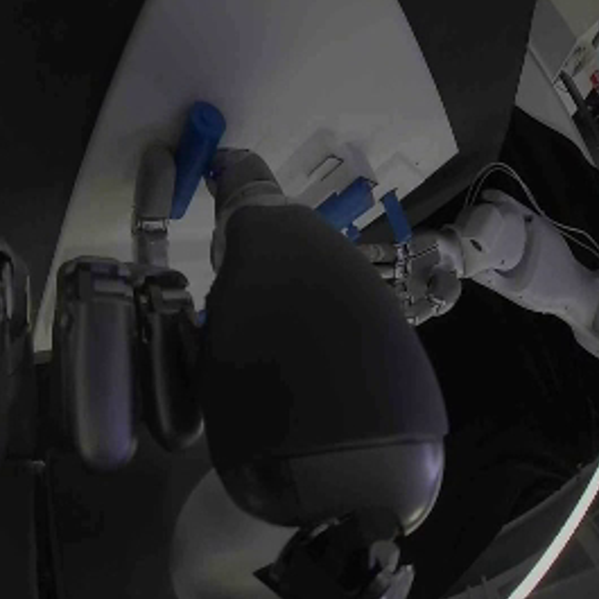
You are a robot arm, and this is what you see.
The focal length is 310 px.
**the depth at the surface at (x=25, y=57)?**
The surface at (x=25, y=57) sits about 47 millimeters away.

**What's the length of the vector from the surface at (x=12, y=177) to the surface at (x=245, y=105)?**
Looks like 96 millimeters.

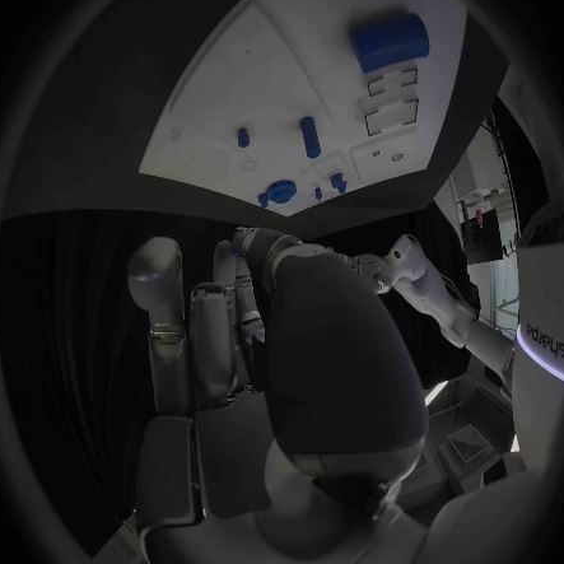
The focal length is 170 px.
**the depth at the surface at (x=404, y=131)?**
The surface at (x=404, y=131) sits about 175 millimeters away.

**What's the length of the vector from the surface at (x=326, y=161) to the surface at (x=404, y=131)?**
Looks like 131 millimeters.

